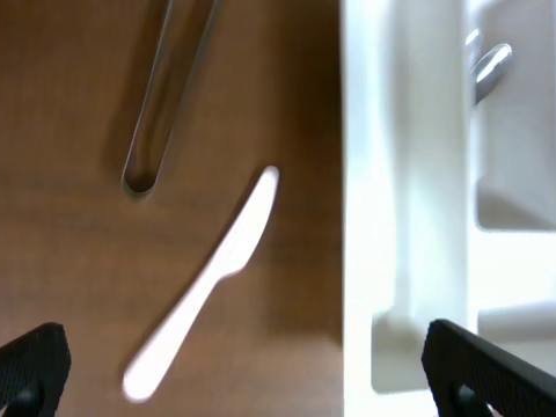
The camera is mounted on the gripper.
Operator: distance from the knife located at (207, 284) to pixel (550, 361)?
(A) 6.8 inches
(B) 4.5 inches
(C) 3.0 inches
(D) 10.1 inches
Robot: D
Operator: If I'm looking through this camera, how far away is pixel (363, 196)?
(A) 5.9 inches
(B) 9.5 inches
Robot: B
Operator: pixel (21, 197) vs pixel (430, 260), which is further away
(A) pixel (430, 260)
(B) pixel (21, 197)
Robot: A
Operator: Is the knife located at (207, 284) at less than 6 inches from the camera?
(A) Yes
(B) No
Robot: B
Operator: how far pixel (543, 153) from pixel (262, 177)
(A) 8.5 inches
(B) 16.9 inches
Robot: A
